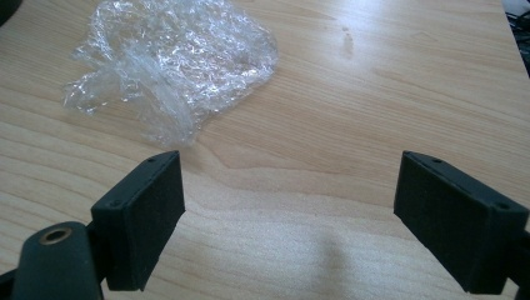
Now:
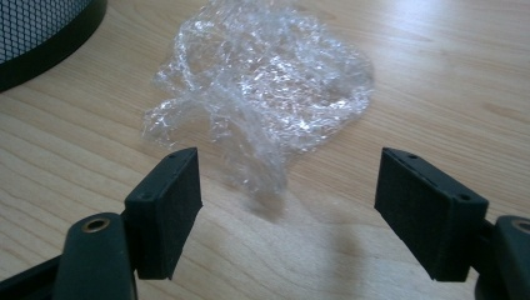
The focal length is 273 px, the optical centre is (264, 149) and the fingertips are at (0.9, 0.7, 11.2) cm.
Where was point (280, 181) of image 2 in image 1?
[191, 135]
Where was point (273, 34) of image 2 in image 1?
[187, 12]
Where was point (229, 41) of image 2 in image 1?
[146, 19]
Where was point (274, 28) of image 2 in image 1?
[188, 7]
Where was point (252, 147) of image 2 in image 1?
[169, 111]
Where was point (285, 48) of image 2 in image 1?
[199, 24]
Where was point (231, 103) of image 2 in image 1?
[149, 74]
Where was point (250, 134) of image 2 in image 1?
[167, 100]
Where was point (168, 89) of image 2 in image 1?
[88, 63]
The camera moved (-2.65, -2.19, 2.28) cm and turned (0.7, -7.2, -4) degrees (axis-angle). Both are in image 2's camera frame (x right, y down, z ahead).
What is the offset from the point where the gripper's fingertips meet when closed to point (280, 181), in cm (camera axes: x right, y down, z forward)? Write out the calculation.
Same point in image 1: (191, 135)
Lens distortion: small
Without the rotation = (191, 135) rotated by (-0.7, 7.2, 4) degrees = (228, 135)
Disparity in x = 228 − 280 = -52 px
Pixels from centre = 228 − 264 = -36 px
Depth = (focal length × move right − pixels from centre × move ahead) ÷ disparity = (273 × (-2.65) − (-36) × 2.28) ÷ (-52) = (-723.45 − (-82.08)) ÷ (-52) = -641.37 ÷ (-52) = 12.3 cm
Right of the camera = (x − centre x) × depth ÷ focal length = (280 − 264) × 12.3 ÷ 273 = 0.7 cm
Down from the camera = (y − centre y) × depth ÷ focal length = (181 − 149) × 12.3 ÷ 273 = 1.4 cm
Offset = (right, down, depth) − fingertips = (0.7, 1.4, 12.3) − (0.9, 0.7, 11.2) = (-0.2, 0.7, 1.1) cm
Would the fingertips close on that exact spot? maybe
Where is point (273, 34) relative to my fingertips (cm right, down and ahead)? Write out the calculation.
Same point in image 1: (187, 12)
Lens distortion: small
Without the rotation = (187, 12) rotated by (-0.7, 7.2, 4) degrees = (232, 16)
Disparity in x = 232 − 273 = -41 px
Pixels from centre = 232 − 264 = -32 px
Depth = (focal length × move right − pixels from centre × move ahead) ÷ disparity = (273 × (-2.65) − (-32) × 2.28) ÷ (-41) = (-723.45 − (-72.96)) ÷ (-41) = -650.49 ÷ (-41) = 15.9 cm
Right of the camera = (x − centre x) × depth ÷ focal length = (273 − 264) × 15.9 ÷ 273 = 0.5 cm
Down from the camera = (y − centre y) × depth ÷ focal length = (34 − 149) × 15.9 ÷ 273 = -6.7 cm
Offset = (right, down, depth) − fingertips = (0.5, -6.7, 15.9) − (0.9, 0.7, 11.2) = (-0.4, -7.4, 4.7) cm
Would the fingertips close on that exact spot? no
